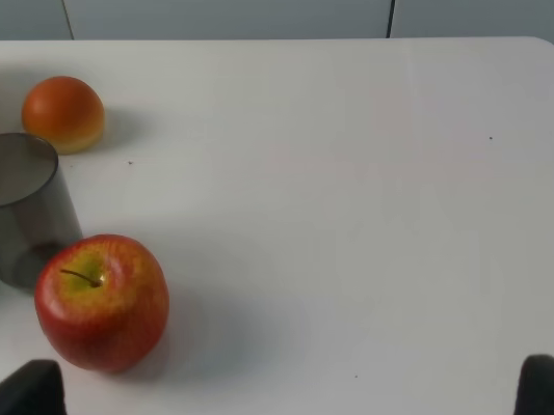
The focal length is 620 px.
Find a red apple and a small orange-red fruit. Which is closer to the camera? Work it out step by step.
Red apple: at (101, 302), depth ≈ 35.9 cm
Small orange-red fruit: at (64, 114), depth ≈ 51.7 cm
Depths: 35.9 < 51.7
Closer to the camera: red apple
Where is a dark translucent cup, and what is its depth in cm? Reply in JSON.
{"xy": [12, 208], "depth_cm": 37.5}
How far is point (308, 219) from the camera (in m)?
0.488
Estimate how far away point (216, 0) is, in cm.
76.6
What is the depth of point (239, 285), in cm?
44.5
